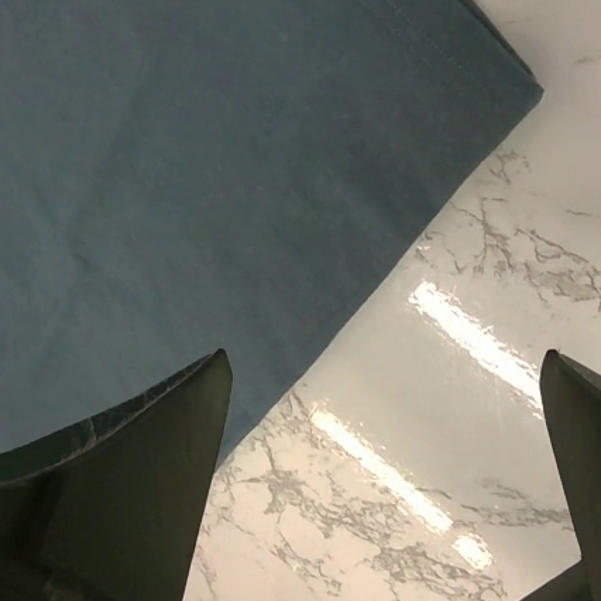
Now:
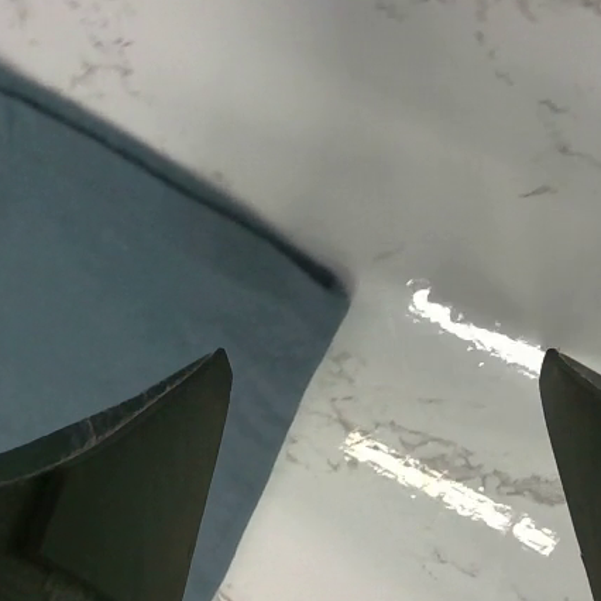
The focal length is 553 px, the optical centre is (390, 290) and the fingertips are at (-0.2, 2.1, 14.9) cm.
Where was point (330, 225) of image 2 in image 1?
[544, 20]
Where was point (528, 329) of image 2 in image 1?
out of view
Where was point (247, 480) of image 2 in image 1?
[370, 268]
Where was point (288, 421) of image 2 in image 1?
[433, 213]
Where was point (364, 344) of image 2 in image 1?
[533, 146]
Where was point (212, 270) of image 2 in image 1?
[413, 47]
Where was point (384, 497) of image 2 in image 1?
[497, 308]
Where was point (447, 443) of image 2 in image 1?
[579, 260]
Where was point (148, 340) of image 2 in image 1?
[321, 112]
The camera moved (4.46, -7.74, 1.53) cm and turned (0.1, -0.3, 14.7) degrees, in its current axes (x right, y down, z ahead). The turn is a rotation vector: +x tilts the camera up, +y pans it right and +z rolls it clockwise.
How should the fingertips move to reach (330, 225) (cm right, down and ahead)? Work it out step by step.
Match in image 1: (544, 20)
Lens distortion: small
With the camera's turn undone = (544, 20) rotated by (-0.1, 0.3, -14.7) degrees = (473, -10)
Disparity in y = -10 - 225 = -235 px
Pixels from centre = -10 - 290 = -300 px
Depth = (focal length · move down - pixels from centre · move ahead) / disparity = (553 · (-7.74) - (-300) · 1.53) / (-235) = (-4280.22 - (-459)) / (-235) = -3821.22 / (-235) = 16.3 cm
Right of the camera = (x - centre x) · depth / focal length = (330 - 390) · 16.3 / 553 = -1.8 cm
Down from the camera = (y - centre y) · depth / focal length = (225 - 290) · 16.3 / 553 = -1.9 cm
Offset = (right, down, depth) - fingertips = (-1.8, -1.9, 16.3) - (-0.2, 2.1, 14.9) = (-1.6, -4.0, 1.4) cm
If I closed now, would that point be between the fingertips? no
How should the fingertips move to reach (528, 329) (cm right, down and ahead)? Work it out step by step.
Match in image 1: out of view, so can't triangulate
Depth by eye ≈ 15.8 cm
Right of the camera = (x - centre x) · depth / focal length = (528 - 390) · 15.8 / 553 = 3.9 cm
Down from the camera = (y - centre y) · depth / focal length = (329 - 290) · 15.8 / 553 = 1.1 cm
Offset = (right, down, depth) - fingertips = (3.9, 1.1, 15.8) - (-0.2, 2.1, 14.9) = (4.1, -1.0, 0.9) cm
If I closed now, would that point be between the fingertips? maybe
